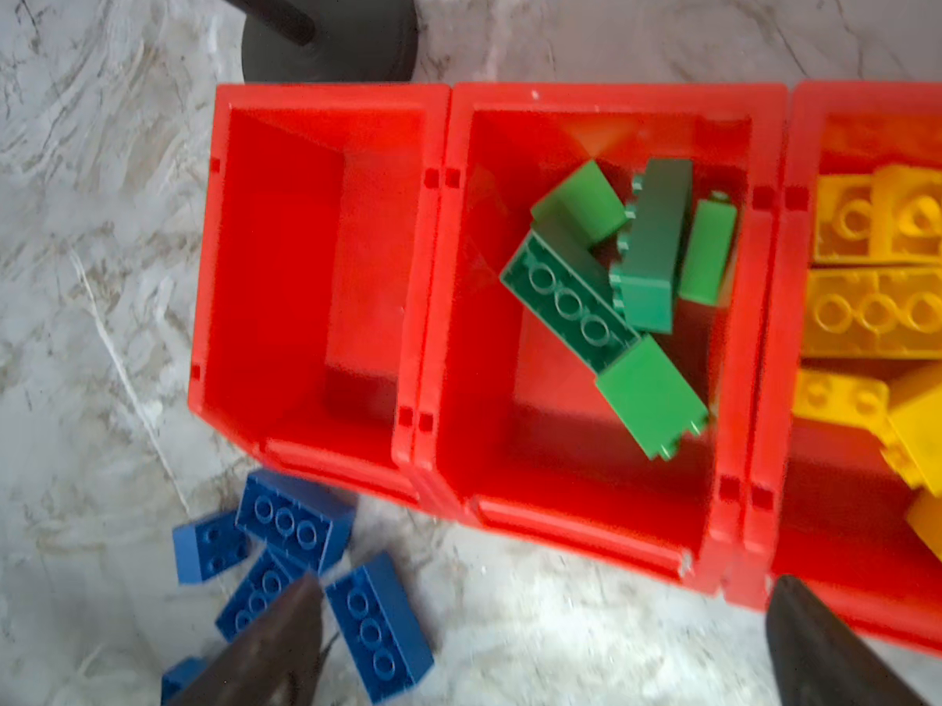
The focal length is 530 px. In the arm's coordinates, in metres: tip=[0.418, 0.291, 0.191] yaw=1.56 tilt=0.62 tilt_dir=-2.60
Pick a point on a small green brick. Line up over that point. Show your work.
Small green brick: pixel (659, 407)
Where the gripper would land: (651, 452)
Offset right in the image ≈ 0.004 m
Offset up in the image ≈ 0.017 m
Image right, in the arm's axes = (cos(yaw), sin(yaw)) = (cos(1.56), sin(1.56)) = (0.011, 1.000)
Image up, in the arm's axes = (-sin(yaw), cos(yaw)) = (-1.000, 0.011)
Move = offset right × image right + offset up × image up = 0.004 × (0.011, 1.000) + 0.017 × (-1.000, 0.011) = (-0.017, 0.004) m
Goal = tip + move = (0.418, 0.291) + (-0.017, 0.004) = (0.401, 0.295) m
Length of the move = √((-0.017)² + 0.004²) = 0.017 m
Lined up before moving (within 0.02 m)? 0.017 < 0.02, so yes
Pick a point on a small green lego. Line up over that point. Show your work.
Small green lego: pixel (554, 274)
Where the gripper would land: (651, 452)
Offset right in the image ≈ -0.040 m
Offset up in the image ≈ 0.070 m
Image right, in the arm's axes = (cos(yaw), sin(yaw)) = (cos(1.56), sin(1.56)) = (0.011, 1.000)
Image up, in the arm's axes = (-sin(yaw), cos(yaw)) = (-1.000, 0.011)
Move = offset right × image right + offset up × image up = -0.040 × (0.011, 1.000) + 0.070 × (-1.000, 0.011) = (-0.070, -0.039) m
Goal = tip + move = (0.418, 0.291) + (-0.070, -0.039) = (0.348, 0.252) m
Length of the move = √((-0.070)² + (-0.039)²) = 0.080 m
Lined up before moving (within 0.02 m)? 0.080 ≥ 0.02, so no
